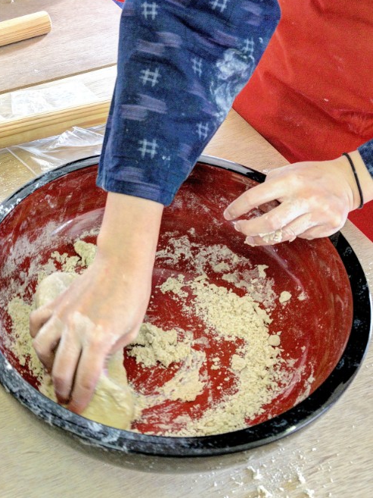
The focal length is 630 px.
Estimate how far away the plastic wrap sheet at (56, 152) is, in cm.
110.6
